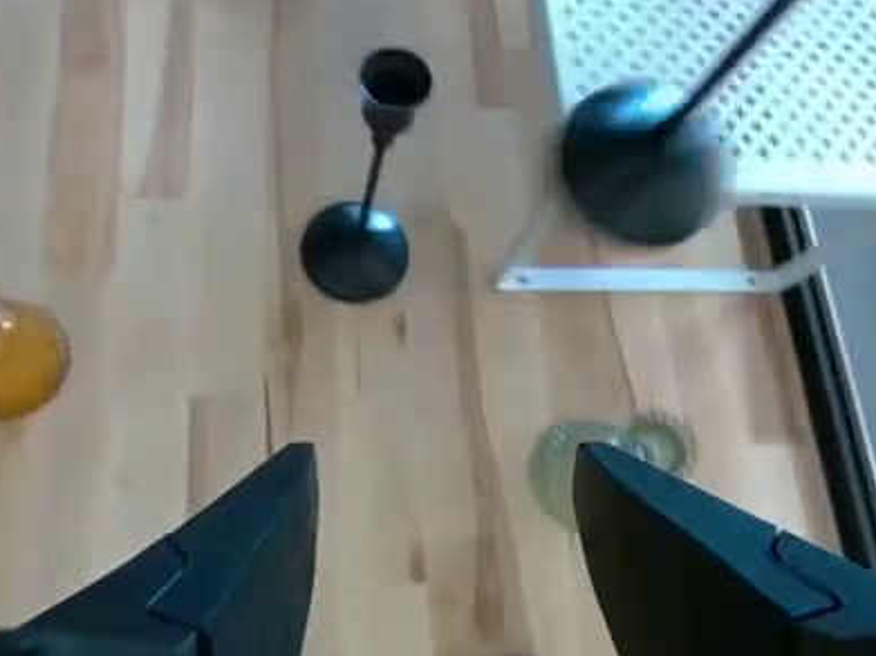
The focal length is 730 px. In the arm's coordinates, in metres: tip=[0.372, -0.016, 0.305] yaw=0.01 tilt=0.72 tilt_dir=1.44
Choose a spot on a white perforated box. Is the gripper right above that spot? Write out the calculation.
White perforated box: at (816, 113)
Where the gripper would land: (340, 588)
Error right in the image ≈ 0.239 m
Error up in the image ≈ 0.240 m
Image right, in the arm's axes = (cos(yaw), sin(yaw)) = (cos(0.01), sin(0.01)) = (1.000, 0.010)
Image up, in the arm's axes = (-sin(yaw), cos(yaw)) = (-0.010, 1.000)
Move = error right × image right + error up × image up = 0.239 × (1.000, 0.010) + 0.240 × (-0.010, 1.000) = (0.237, 0.242) m
Target = tip + move = (0.372, -0.016) + (0.237, 0.242) = (0.609, 0.226) m
Length of the move = √(0.237² + 0.242²) = 0.339 m
Lined up (within 0.02 m)? 0.339 ≥ 0.02, so no
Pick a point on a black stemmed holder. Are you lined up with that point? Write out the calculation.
Black stemmed holder: at (355, 238)
Where the gripper would land: (340, 588)
Error right in the image ≈ 0.001 m
Error up in the image ≈ 0.205 m
Image right, in the arm's axes = (cos(yaw), sin(yaw)) = (cos(0.01), sin(0.01)) = (1.000, 0.010)
Image up, in the arm's axes = (-sin(yaw), cos(yaw)) = (-0.010, 1.000)
Move = error right × image right + error up × image up = 0.001 × (1.000, 0.010) + 0.205 × (-0.010, 1.000) = (-0.001, 0.205) m
Target = tip + move = (0.372, -0.016) + (-0.001, 0.205) = (0.371, 0.189) m
Length of the move = √((-0.001)² + 0.205²) = 0.205 m
Lined up (within 0.02 m)? 0.205 ≥ 0.02, so no
